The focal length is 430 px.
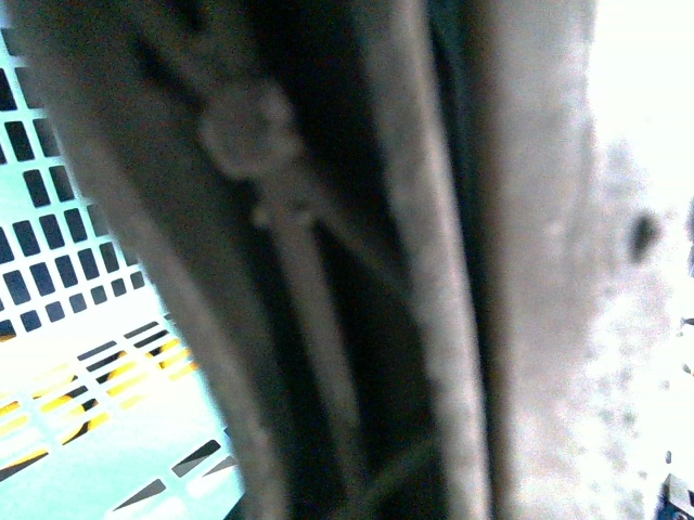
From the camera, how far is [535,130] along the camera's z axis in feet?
0.208

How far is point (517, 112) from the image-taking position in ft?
0.207

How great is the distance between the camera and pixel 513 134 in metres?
0.064

